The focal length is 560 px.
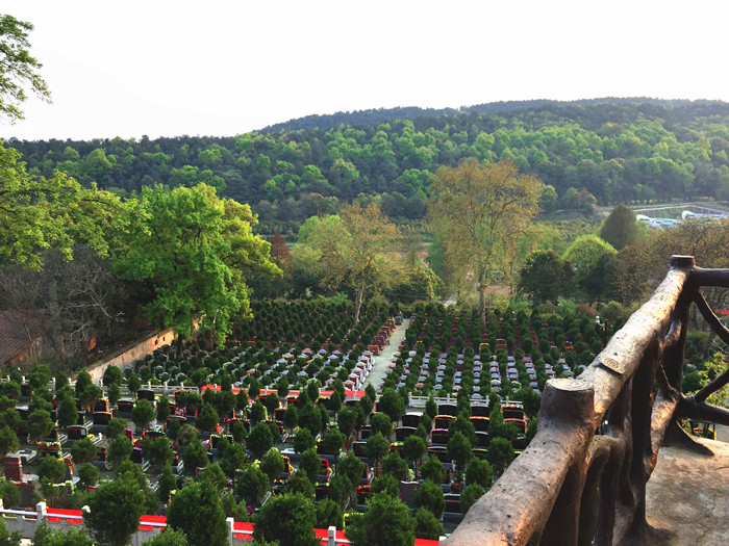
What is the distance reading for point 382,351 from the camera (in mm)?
29422

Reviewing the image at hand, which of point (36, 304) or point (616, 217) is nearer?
point (36, 304)

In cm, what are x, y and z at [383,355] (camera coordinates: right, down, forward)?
(99, 424, 2866)

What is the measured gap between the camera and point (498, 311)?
107 feet

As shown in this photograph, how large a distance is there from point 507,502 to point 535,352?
948 inches

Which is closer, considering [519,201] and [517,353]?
[517,353]

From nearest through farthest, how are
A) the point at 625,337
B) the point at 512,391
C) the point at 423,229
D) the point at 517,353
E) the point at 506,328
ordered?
the point at 625,337
the point at 512,391
the point at 517,353
the point at 506,328
the point at 423,229

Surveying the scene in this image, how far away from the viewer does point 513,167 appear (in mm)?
32531

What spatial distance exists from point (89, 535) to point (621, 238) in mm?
45592

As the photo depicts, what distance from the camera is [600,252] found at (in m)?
39.4

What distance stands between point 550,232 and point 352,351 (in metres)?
30.5

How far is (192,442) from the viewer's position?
13992 mm

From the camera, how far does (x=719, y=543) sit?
3.05 metres

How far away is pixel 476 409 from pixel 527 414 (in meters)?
1.80

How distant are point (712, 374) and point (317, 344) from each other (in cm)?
1743

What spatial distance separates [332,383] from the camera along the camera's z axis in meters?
21.2

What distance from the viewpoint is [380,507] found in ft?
31.8

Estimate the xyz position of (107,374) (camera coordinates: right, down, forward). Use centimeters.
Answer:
(-971, 386, 2105)

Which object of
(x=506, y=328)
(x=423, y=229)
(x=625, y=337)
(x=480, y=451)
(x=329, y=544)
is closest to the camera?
(x=625, y=337)

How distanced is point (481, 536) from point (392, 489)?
1123 centimetres

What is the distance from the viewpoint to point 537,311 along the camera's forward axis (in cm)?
3262

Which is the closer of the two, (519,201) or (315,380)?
(315,380)

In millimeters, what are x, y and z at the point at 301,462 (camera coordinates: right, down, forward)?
(-1524, 4584, 13461)
